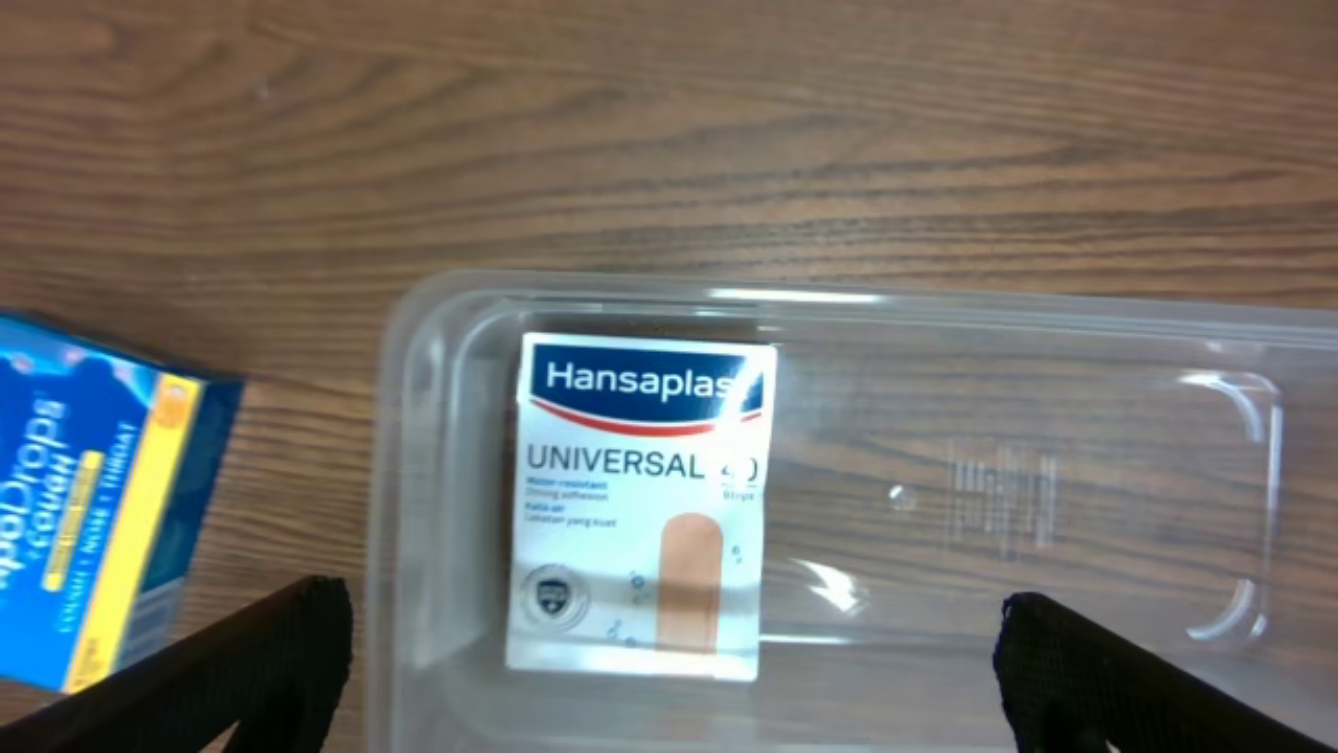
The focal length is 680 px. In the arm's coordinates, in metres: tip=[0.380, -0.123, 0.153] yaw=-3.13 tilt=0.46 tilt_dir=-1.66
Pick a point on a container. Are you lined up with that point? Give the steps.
Container: at (1033, 442)
Going straight down, the gripper lands at: (649, 488)
Gap right in the image ≈ 0.149 m
Gap up in the image ≈ 0.011 m
Image right, in the arm's axes = (cos(yaw), sin(yaw)) = (cos(-3.13), sin(-3.13)) = (-1.000, -0.012)
Image up, in the arm's axes = (-sin(yaw), cos(yaw)) = (0.012, -1.000)
Move = gap right × image right + gap up × image up = 0.149 × (-1.000, -0.012) + 0.011 × (0.012, -1.000) = (-0.149, -0.013) m
Target = tip + move = (0.380, -0.123) + (-0.149, -0.013) = (0.231, -0.136) m
Length of the move = √((-0.149)² + (-0.013)²) = 0.150 m
Lined up (within 0.02 m)? 0.150 ≥ 0.02, so no
